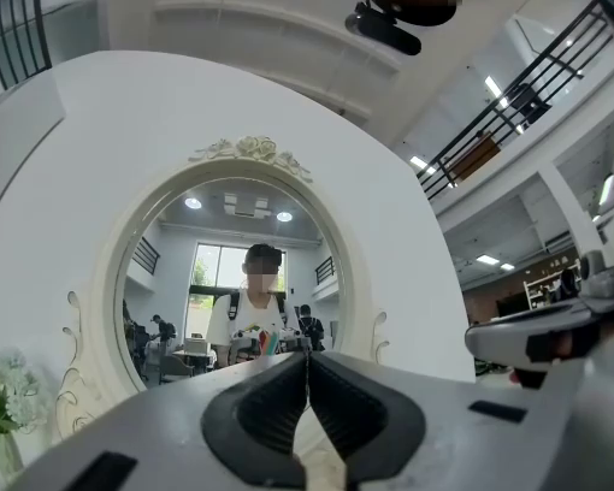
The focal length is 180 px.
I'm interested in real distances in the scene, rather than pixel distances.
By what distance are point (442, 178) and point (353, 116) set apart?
2.719 metres

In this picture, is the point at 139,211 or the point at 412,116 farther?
the point at 412,116

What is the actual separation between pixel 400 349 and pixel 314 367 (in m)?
0.391

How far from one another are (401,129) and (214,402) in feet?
15.841

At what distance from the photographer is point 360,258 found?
15.83 inches

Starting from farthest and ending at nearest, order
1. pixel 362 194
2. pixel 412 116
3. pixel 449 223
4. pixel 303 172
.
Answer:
pixel 412 116 > pixel 449 223 > pixel 362 194 > pixel 303 172

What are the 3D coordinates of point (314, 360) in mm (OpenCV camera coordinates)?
(5, 66, 93)

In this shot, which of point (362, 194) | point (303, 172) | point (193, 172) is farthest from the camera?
point (362, 194)

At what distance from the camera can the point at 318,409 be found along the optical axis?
84 mm

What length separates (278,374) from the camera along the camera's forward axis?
2.87 inches

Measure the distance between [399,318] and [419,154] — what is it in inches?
202.58

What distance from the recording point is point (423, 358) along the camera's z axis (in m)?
0.391

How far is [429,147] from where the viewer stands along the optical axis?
12.457ft

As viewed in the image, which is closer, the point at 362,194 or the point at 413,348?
the point at 413,348

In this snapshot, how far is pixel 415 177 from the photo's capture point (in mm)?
1013

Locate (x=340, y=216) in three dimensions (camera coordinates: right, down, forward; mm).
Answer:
(80, -72, 435)

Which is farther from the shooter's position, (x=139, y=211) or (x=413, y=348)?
(x=413, y=348)

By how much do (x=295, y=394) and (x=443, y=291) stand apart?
717 millimetres

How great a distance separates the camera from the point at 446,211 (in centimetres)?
249.0

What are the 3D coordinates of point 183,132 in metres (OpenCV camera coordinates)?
(-0.322, -0.304, 0.388)

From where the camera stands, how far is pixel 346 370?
0.075m

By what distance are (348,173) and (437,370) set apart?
68.6 cm

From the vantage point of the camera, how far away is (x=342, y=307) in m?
0.367
